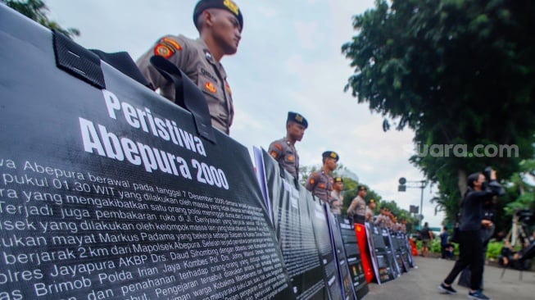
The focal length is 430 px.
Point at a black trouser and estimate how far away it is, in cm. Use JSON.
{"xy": [469, 258], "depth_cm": 483.6}
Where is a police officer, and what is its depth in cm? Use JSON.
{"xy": [288, 143], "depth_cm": 480.5}
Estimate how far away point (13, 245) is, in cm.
141.4
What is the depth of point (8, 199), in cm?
142.3
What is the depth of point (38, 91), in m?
1.507
